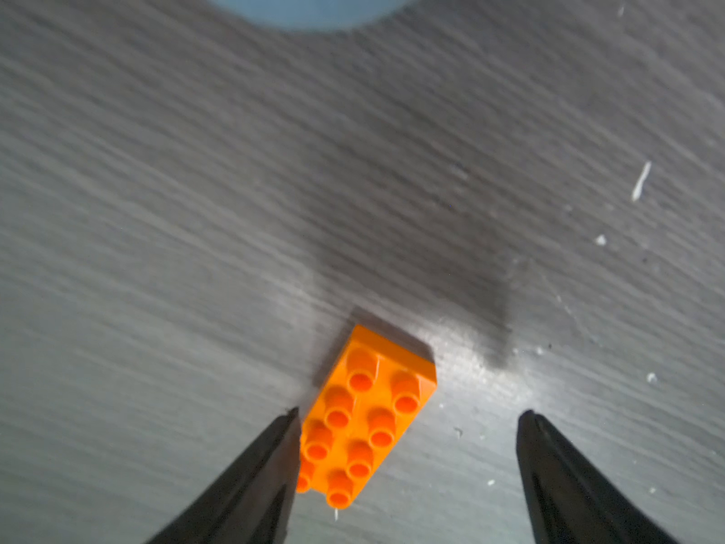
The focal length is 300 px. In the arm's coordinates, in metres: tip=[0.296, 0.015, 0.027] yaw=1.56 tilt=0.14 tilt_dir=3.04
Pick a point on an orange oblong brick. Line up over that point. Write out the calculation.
Orange oblong brick: pixel (366, 415)
Going straight down, the gripper lands at: (403, 424)
Error right in the image ≈ -0.012 m
Error up in the image ≈ 0.001 m
Image right, in the arm's axes = (cos(yaw), sin(yaw)) = (cos(1.56), sin(1.56)) = (0.011, 1.000)
Image up, in the arm's axes = (-sin(yaw), cos(yaw)) = (-1.000, 0.011)
Move = error right × image right + error up × image up = -0.012 × (0.011, 1.000) + 0.001 × (-1.000, 0.011) = (-0.001, -0.012) m
Target = tip + move = (0.296, 0.015) + (-0.001, -0.012) = (0.295, 0.003) m
Length of the move = √((-0.001)² + (-0.012)²) = 0.012 m
Lined up to begin with (within 0.02 m)? 0.012 < 0.02, so yes
